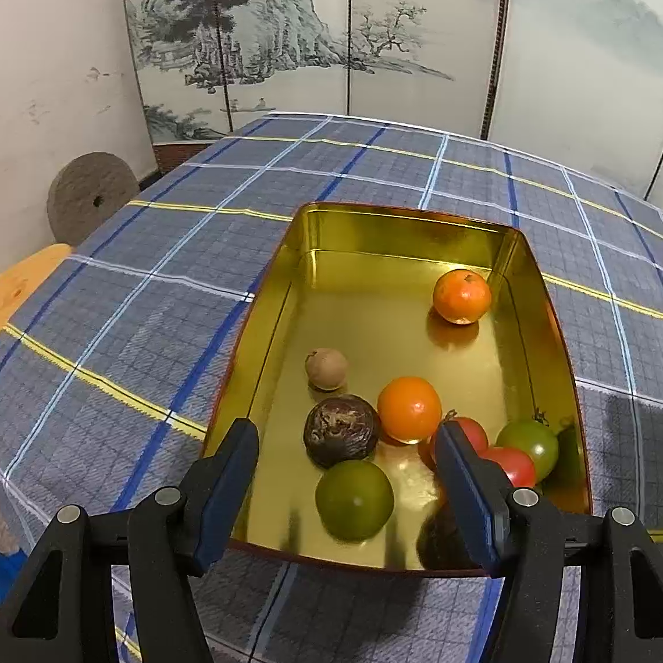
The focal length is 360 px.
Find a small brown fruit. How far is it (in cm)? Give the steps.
Pixel: (325, 368)
Edges: (305, 370), (347, 370)
Apparent size = 347 − 305 = 42 px
True size ≈ 2.4 cm
Distance = focal length × true size / apparent size = 360 × 2.4 / 42 = 20.6 cm
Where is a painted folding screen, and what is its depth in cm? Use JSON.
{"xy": [459, 54], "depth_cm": 66.6}
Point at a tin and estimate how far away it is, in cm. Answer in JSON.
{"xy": [402, 213], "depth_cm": 26.0}
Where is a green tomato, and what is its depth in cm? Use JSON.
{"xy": [530, 439], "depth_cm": 15.8}
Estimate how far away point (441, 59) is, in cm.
70.6
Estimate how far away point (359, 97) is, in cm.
96.6
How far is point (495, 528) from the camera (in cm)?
6.7
